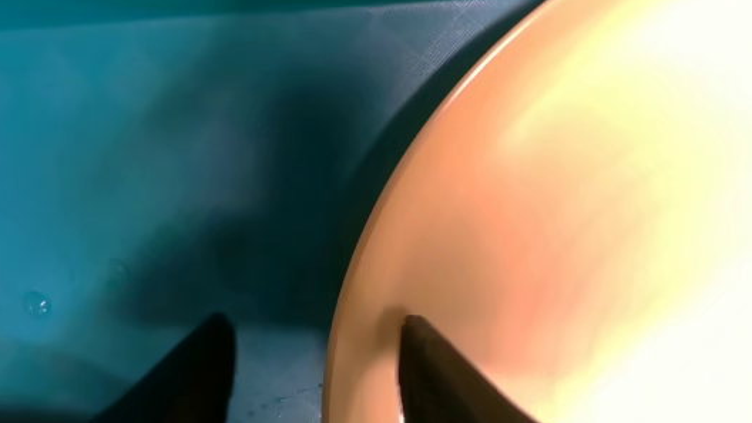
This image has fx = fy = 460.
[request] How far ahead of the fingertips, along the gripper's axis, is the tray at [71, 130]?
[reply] Something like 2.7 cm.
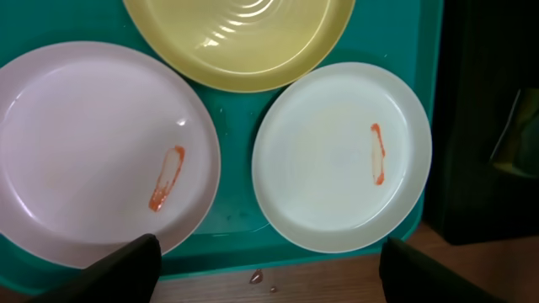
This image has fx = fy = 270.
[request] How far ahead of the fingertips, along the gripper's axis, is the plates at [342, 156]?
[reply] Something like 17.9 cm.
